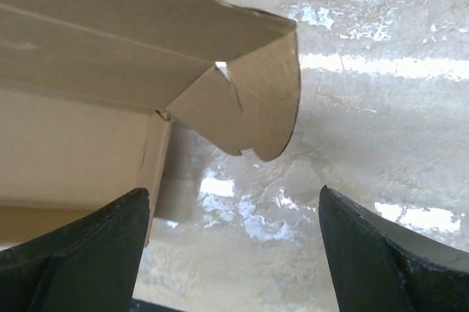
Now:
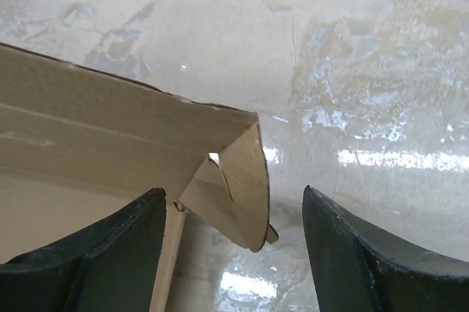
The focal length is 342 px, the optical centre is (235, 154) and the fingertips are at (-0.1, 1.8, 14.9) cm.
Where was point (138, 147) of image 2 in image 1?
[137, 53]
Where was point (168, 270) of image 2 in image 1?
[155, 179]
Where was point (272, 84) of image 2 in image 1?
out of view
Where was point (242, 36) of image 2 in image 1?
out of view
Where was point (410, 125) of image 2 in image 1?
[396, 25]
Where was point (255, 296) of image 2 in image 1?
[238, 191]
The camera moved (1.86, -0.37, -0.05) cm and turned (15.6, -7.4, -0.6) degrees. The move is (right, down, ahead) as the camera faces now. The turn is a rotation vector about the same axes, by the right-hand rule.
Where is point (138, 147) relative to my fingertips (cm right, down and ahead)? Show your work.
Same point in image 1: (137, 53)
Lens distortion: small
Without the rotation = (137, 53) rotated by (-15.6, 7.4, 0.6) degrees = (187, 150)
Parallax in x = 187 - 138 = 49 px
Pixels from centre = 187 - 235 = -48 px
Depth = (focal length · move right - pixels from centre · move ahead) / parallax = (342 · 1.86 - (-48) · (-0.05)) / 49 = (636.12 - 2.4) / 49 = 633.72 / 49 = 12.9 cm
Right of the camera = (x - centre x) · depth / focal length = (138 - 235) · 12.9 / 342 = -3.7 cm
Down from the camera = (y - centre y) · depth / focal length = (147 - 154) · 12.9 / 342 = -0.3 cm
From the fingertips = (right, down, depth) - fingertips = (-3.7, -0.3, 12.9) - (-0.1, 1.8, 14.9) = (-3.6, -2.1, -2.0) cm
Between the fingers? no
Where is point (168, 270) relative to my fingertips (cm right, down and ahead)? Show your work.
Same point in image 1: (155, 179)
Lens distortion: small
Without the rotation = (155, 179) rotated by (-15.6, 7.4, 0.6) degrees = (197, 275)
Parallax in x = 197 - 168 = 29 px
Pixels from centre = 197 - 235 = -38 px
Depth = (focal length · move right - pixels from centre · move ahead) / parallax = (342 · 1.86 - (-38) · (-0.05)) / 29 = (636.12 - 1.9) / 29 = 634.22 / 29 = 21.9 cm
Right of the camera = (x - centre x) · depth / focal length = (168 - 235) · 21.9 / 342 = -4.3 cm
Down from the camera = (y - centre y) · depth / focal length = (270 - 154) · 21.9 / 342 = 7.4 cm
From the fingertips = (right, down, depth) - fingertips = (-4.3, 7.4, 21.9) - (-0.1, 1.8, 14.9) = (-4.2, 5.6, 7.0) cm
Between the fingers? no
